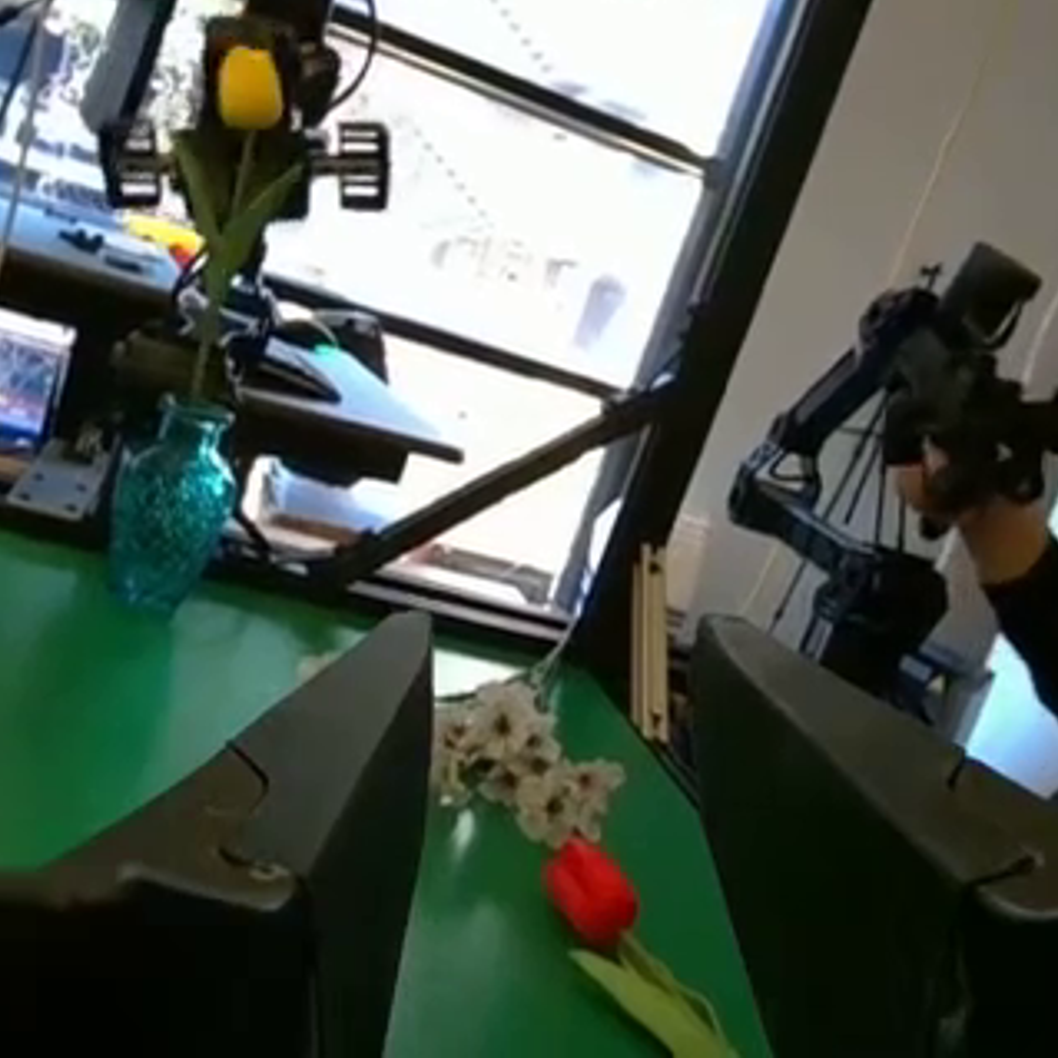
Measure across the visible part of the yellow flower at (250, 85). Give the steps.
Real span: about 4.7 cm
Edges: (250, 48), (250, 131)
Span in the image = 131 - 48 = 83 px
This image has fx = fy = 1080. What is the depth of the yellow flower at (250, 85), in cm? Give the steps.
Depth = focal length * real span / span in the image = 1080 * 4.7 / 83 = 61.2 cm
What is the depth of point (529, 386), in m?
3.640
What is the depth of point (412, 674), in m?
0.089
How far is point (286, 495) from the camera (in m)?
1.037
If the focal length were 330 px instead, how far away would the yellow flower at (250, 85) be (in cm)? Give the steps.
Depth = focal length * real span / span in the image = 330 * 4.7 / 83 = 18.7 cm
